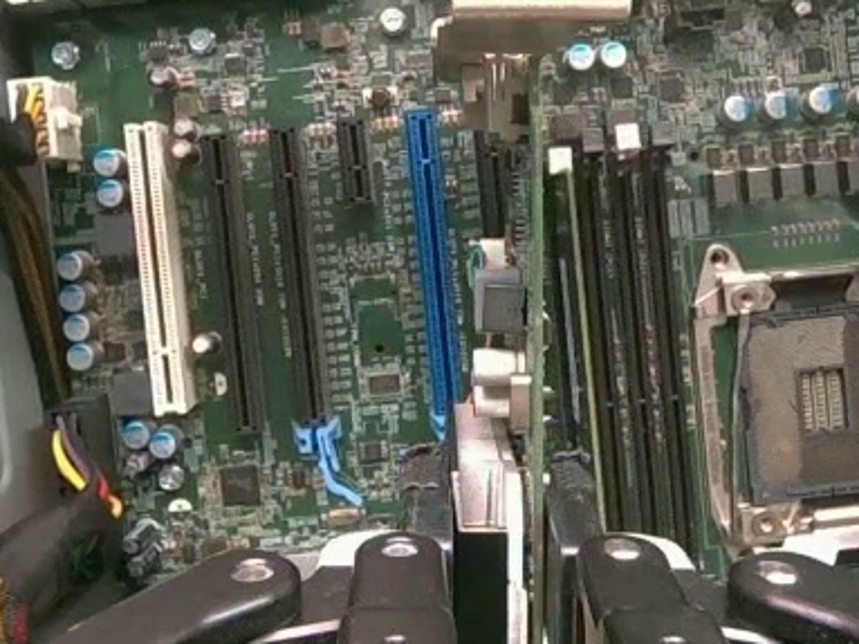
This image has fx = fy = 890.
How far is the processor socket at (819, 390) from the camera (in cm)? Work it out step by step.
Physical size: about 8.0 cm
Endpoints: (808, 271), (832, 530)
Size in the image = sqrt((832 - 808)^2 + (530 - 271)^2) = 260 px
Depth = focal length * physical size / size in the image = 890 * 8.0 / 260 = 27.4 cm
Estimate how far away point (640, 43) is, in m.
0.272
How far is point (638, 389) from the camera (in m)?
0.270
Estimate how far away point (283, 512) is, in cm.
27.0
